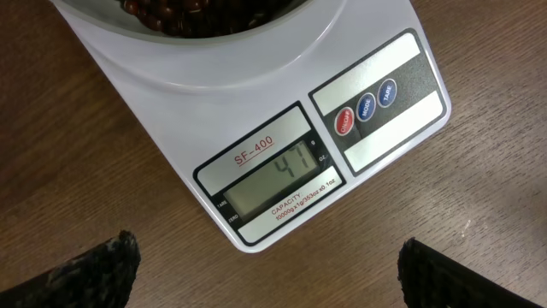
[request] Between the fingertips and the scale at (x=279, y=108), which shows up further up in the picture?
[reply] The scale at (x=279, y=108).
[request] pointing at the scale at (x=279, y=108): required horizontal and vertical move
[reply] Right 0.1 inches, up 1.2 inches.
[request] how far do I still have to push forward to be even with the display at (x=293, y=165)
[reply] 2.5 inches.
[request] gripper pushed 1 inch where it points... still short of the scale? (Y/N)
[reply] Y.
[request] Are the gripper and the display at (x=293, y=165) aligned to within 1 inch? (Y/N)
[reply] Y.
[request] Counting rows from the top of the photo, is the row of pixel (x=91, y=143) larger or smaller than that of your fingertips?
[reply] Smaller.
